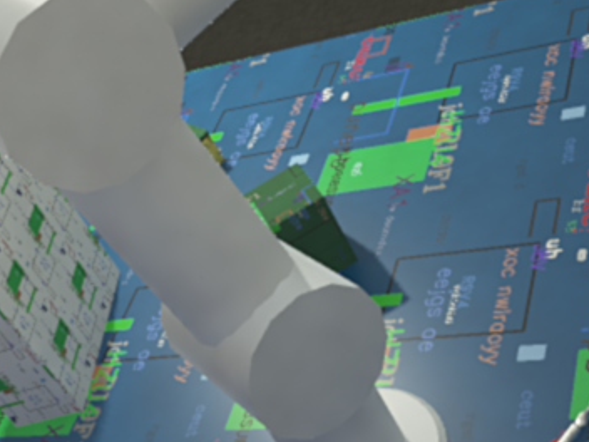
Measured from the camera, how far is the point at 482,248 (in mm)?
878

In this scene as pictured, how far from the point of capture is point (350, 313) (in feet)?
2.03

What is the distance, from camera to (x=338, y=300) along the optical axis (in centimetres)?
61.2

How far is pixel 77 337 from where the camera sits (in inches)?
37.73

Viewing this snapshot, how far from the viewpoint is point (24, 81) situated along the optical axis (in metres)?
0.47

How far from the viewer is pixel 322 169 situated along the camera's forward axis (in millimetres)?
1046

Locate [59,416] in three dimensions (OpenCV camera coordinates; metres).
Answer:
(-0.196, 0.162, 0.940)

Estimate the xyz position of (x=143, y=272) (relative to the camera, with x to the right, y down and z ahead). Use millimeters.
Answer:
(-78, 26, 584)

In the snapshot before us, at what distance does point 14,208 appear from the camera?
92.1 cm

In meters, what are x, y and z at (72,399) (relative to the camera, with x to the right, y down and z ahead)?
(-0.181, 0.146, 0.925)

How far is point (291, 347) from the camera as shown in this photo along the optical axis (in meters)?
0.60

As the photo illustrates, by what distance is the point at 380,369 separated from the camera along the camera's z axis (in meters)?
0.65

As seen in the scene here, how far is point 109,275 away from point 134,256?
1.568 feet
